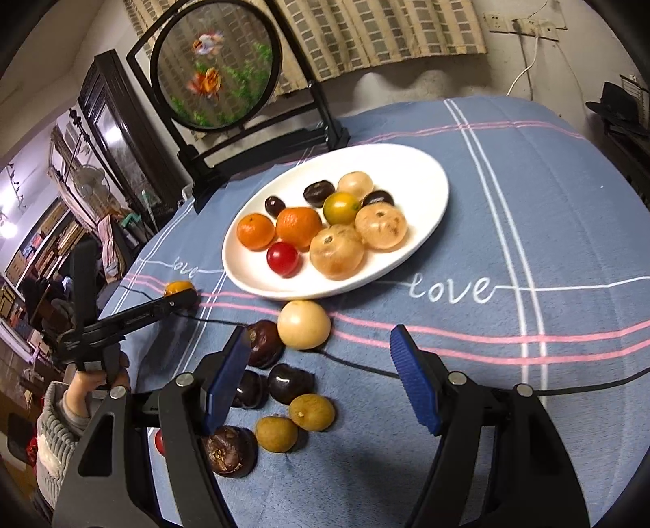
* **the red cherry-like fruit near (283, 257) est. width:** 3.1 centimetres
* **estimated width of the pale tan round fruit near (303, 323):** 3.9 centimetres
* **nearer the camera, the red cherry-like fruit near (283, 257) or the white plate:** the red cherry-like fruit
